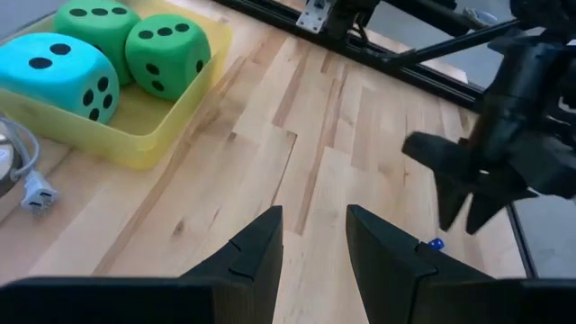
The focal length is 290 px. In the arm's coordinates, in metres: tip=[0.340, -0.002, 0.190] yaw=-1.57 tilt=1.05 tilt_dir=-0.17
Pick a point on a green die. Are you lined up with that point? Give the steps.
Green die: at (166, 41)
Where the gripper would land, going straight down: (238, 321)
Gap right in the image ≈ -0.127 m
Gap up in the image ≈ 0.267 m
Image right, in the arm's axes = (cos(yaw), sin(yaw)) = (cos(-1.57), sin(-1.57)) = (0.001, -1.000)
Image up, in the arm's axes = (-sin(yaw), cos(yaw)) = (1.000, 0.001)
Move = gap right * image right + gap up * image up = -0.127 * (0.001, -1.000) + 0.267 * (1.000, 0.001) = (0.267, 0.127) m
Goal = tip + move = (0.340, -0.002) + (0.267, 0.127) = (0.607, 0.125) m
Distance to move = sqrt(0.267^2 + 0.127^2) = 0.296 m
Lined up (within 0.02 m)? 0.296 >= 0.02, so no
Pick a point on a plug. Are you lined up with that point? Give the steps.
Plug: at (40, 197)
Where the gripper would land, going straight down: (238, 321)
Gap right in the image ≈ -0.192 m
Gap up in the image ≈ 0.086 m
Image right, in the arm's axes = (cos(yaw), sin(yaw)) = (cos(-1.57), sin(-1.57)) = (0.001, -1.000)
Image up, in the arm's axes = (-sin(yaw), cos(yaw)) = (1.000, 0.001)
Move = gap right * image right + gap up * image up = -0.192 * (0.001, -1.000) + 0.086 * (1.000, 0.001) = (0.086, 0.192) m
Goal = tip + move = (0.340, -0.002) + (0.086, 0.192) = (0.426, 0.190) m
Distance to move = sqrt(0.086^2 + 0.192^2) = 0.210 m
Lined up (within 0.02 m)? 0.210 >= 0.02, so no
